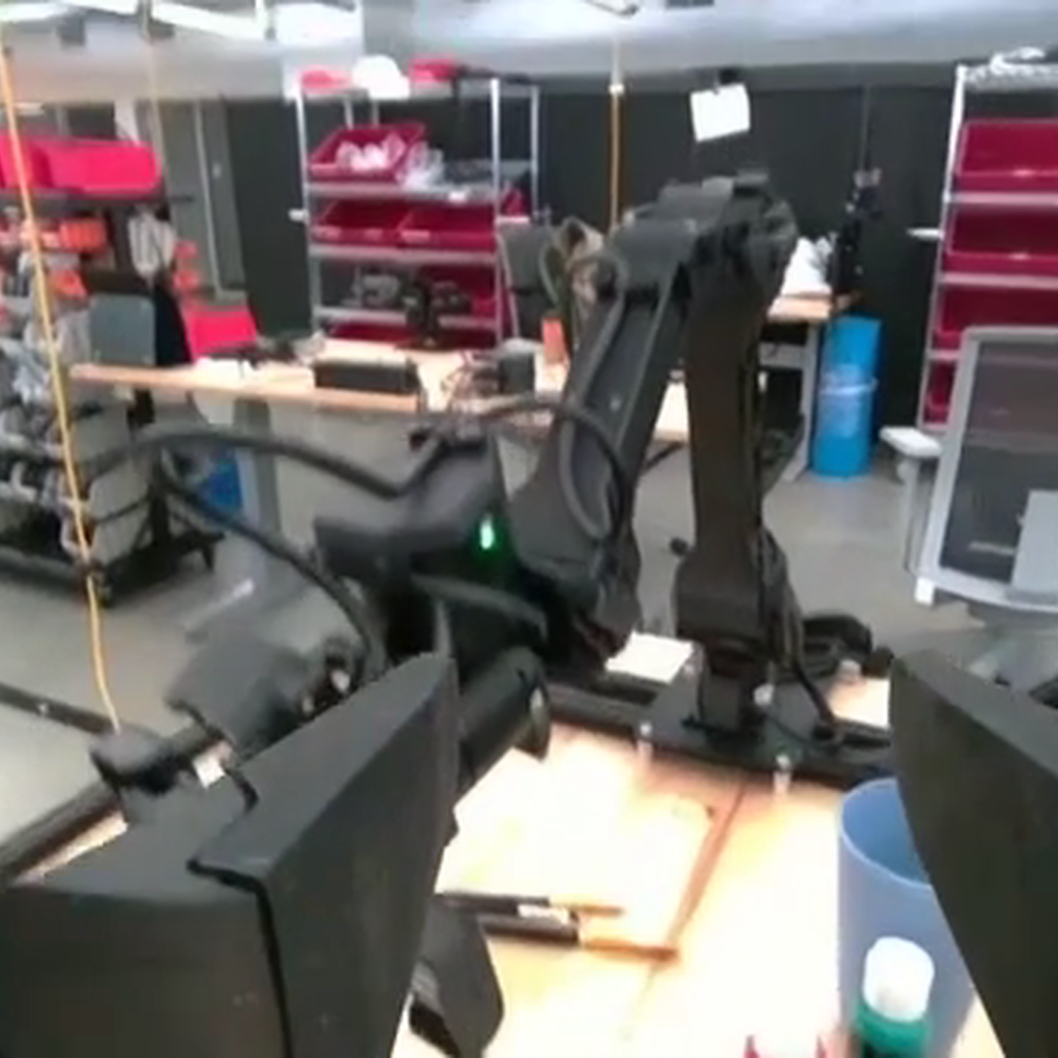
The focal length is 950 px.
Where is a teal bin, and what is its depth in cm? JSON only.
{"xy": [850, 357], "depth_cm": 419.2}
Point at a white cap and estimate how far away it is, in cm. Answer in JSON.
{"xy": [900, 971], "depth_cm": 40.4}
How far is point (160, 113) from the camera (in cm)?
497.9
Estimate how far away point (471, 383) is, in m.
2.298
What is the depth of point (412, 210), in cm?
488.7
